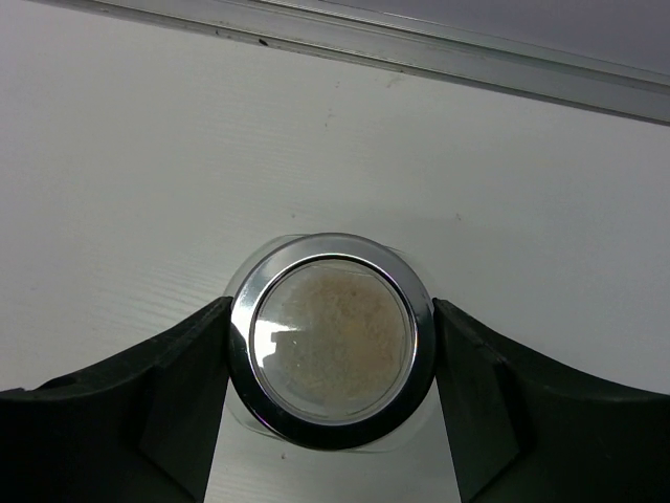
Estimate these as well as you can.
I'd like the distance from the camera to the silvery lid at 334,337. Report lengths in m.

Approx. 0.133 m.

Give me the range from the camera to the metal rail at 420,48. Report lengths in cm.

Approx. 28.9 cm.

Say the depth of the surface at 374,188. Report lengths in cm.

Approx. 25.6 cm.

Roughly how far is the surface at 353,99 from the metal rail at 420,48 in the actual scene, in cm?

Approx. 6.6 cm.

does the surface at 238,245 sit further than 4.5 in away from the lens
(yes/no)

Yes.

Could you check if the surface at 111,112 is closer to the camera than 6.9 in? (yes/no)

No.

